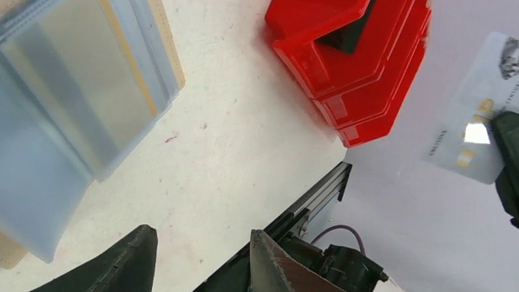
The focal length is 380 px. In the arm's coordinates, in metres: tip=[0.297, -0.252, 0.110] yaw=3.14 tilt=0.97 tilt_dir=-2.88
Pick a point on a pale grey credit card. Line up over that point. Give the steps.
Pale grey credit card: pixel (515, 73)
Spot straight below the gripper: (58, 160)
Offset right in the picture ≈ 0.209 m
Offset up in the picture ≈ 0.022 m
Picture right, in the arm's axes = (cos(yaw), sin(yaw)) = (cos(3.14), sin(3.14)) = (-1.000, 0.002)
Picture up, in the arm's axes = (-sin(yaw), cos(yaw)) = (-0.002, -1.000)
Move = offset right × picture right + offset up × picture up = 0.209 × (-1.000, 0.002) + 0.022 × (-0.002, -1.000) = (-0.209, -0.022) m
Goal = tip + move = (0.297, -0.252) + (-0.209, -0.022) = (0.088, -0.274) m
Distance to move = √((-0.209)² + (-0.022)²) = 0.210 m
Lined up before the move (within 0.02 m)? 0.210 ≥ 0.02, so no
